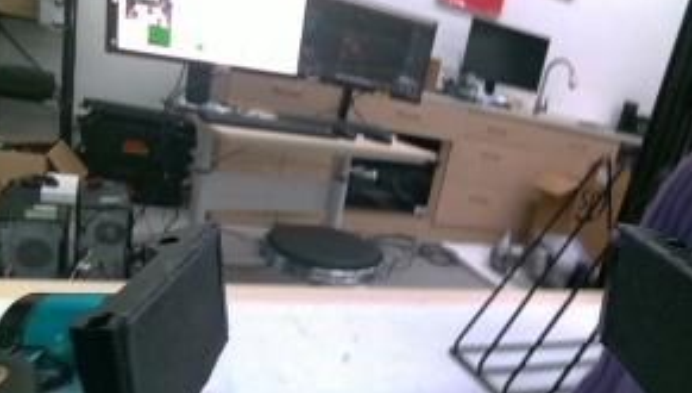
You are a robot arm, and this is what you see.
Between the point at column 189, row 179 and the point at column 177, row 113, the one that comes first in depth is the point at column 177, row 113.
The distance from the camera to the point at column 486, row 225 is 3.3 meters.
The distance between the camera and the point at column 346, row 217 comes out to 3.0 meters.
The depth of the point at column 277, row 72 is 1.8 meters.
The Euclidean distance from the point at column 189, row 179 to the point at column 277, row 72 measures 1.2 meters.
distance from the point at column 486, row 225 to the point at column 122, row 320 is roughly 3.4 meters
